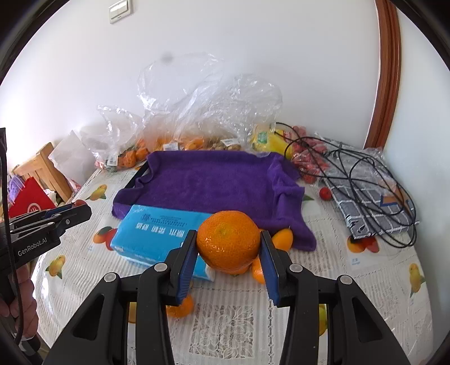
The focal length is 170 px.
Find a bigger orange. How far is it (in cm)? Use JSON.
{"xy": [228, 241], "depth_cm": 9.5}
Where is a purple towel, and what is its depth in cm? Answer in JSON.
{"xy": [208, 181], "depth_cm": 37.9}
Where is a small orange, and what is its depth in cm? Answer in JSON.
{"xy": [185, 308], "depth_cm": 16.8}
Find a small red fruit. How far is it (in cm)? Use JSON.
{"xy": [325, 194], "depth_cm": 31.2}
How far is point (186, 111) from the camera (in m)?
0.361
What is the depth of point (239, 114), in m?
0.303
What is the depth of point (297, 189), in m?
0.281
